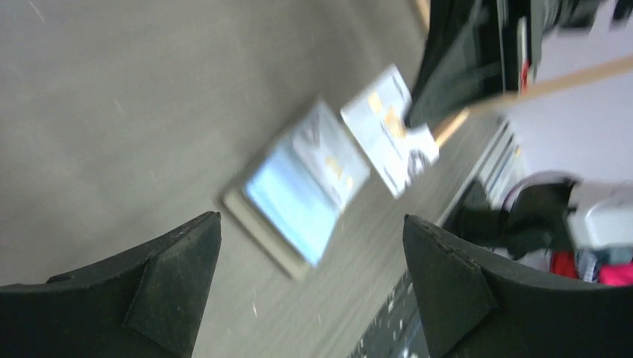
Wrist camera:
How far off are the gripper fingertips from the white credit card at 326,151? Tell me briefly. Looks like 0.180 m.
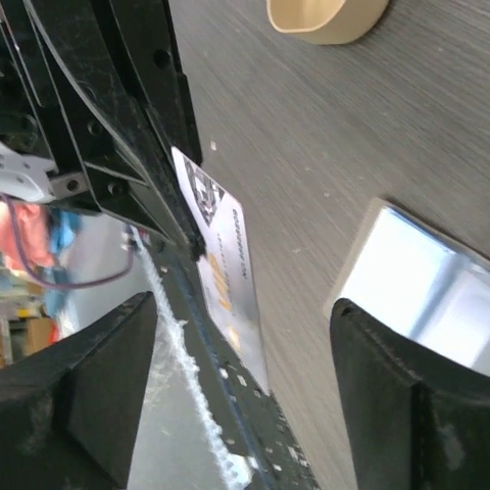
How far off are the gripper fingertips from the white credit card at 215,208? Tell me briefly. Looks like 0.034 m.
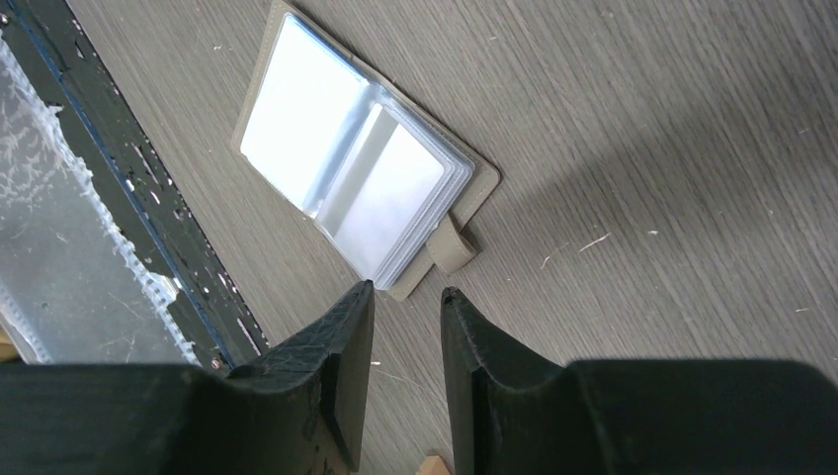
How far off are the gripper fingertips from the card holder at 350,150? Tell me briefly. Looks like 0.117 m.
